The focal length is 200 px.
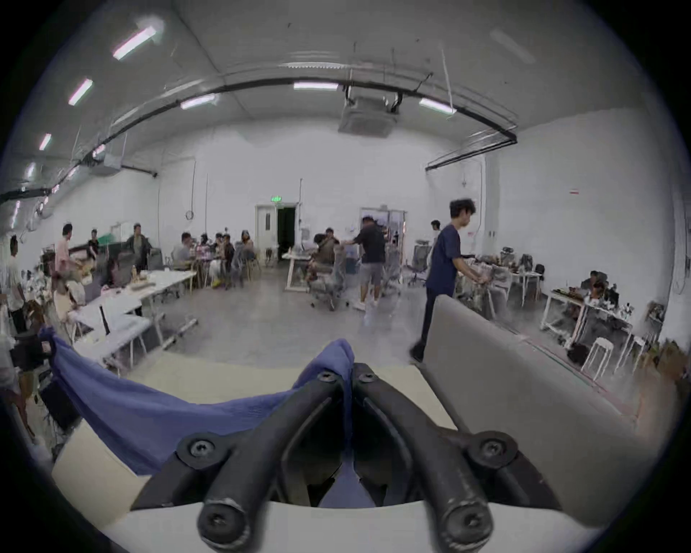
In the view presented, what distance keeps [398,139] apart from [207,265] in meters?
7.226

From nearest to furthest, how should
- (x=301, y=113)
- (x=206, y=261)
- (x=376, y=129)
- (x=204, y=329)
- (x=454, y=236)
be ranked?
(x=454, y=236) < (x=204, y=329) < (x=376, y=129) < (x=206, y=261) < (x=301, y=113)

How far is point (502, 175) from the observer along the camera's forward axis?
17.413 feet

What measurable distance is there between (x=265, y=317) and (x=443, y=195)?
7.199m

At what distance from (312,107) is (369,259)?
5676 millimetres

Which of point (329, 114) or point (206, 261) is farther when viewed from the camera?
point (329, 114)

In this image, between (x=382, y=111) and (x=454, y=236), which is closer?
(x=454, y=236)

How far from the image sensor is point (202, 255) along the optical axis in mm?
4042

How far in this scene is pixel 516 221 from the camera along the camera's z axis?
5043mm

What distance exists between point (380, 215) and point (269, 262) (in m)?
4.125

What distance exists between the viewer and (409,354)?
2.204 meters

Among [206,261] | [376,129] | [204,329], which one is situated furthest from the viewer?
[206,261]

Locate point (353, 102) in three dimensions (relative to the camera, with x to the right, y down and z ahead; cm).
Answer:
(13.6, -289.4, 259.4)

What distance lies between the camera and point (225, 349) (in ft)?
6.593

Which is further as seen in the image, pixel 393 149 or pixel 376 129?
pixel 393 149

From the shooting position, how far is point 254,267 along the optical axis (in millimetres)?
5562

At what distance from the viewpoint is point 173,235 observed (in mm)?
5855

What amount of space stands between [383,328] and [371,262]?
1.036m

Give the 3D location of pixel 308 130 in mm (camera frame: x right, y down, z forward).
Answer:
(-1240, -4987, 5751)

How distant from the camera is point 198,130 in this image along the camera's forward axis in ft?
16.620

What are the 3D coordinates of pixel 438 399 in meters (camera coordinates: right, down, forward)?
(0.517, 0.676, 0.925)

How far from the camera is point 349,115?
277.3 cm

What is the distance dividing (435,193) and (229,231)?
294.88 inches
